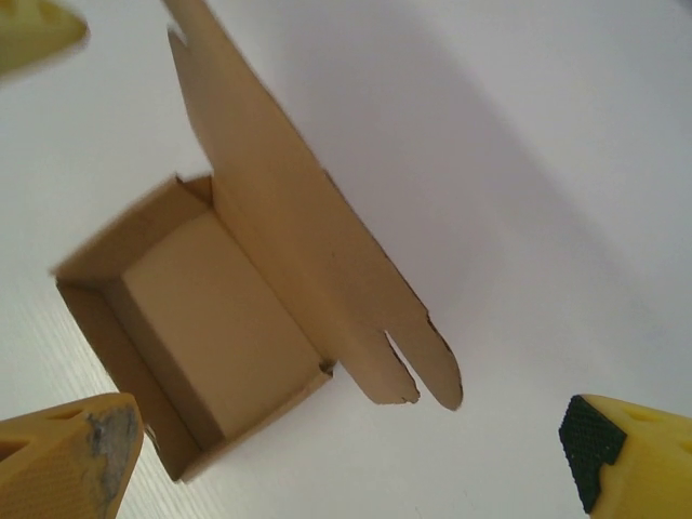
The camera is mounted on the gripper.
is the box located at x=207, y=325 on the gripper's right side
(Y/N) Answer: N
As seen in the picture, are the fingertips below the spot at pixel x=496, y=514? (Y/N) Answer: N
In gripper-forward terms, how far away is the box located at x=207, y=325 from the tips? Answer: 0.172 m
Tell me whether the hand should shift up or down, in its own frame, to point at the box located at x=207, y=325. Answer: down
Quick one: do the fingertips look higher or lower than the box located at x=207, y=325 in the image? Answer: lower
